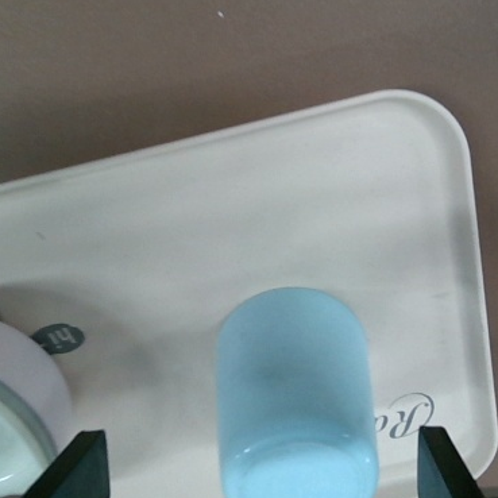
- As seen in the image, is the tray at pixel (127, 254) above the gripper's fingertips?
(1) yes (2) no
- 1
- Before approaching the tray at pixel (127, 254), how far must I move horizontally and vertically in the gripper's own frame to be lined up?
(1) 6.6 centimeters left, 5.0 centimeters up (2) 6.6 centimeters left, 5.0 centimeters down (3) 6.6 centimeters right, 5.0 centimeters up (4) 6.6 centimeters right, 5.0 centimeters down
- 1
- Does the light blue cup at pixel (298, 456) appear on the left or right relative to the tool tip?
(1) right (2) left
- 1
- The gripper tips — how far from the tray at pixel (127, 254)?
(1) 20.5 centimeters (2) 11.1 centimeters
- 2
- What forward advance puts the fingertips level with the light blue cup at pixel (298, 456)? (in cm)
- 0.7 centimeters.
